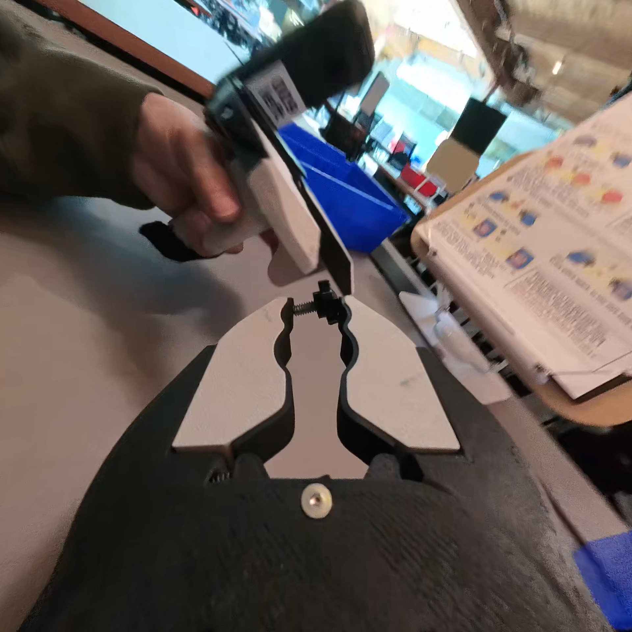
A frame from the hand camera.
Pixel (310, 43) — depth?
0.160 meters
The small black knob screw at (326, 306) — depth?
0.130 meters
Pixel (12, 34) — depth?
0.159 meters
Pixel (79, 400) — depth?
0.144 meters
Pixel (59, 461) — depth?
0.125 meters
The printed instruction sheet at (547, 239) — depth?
0.342 meters
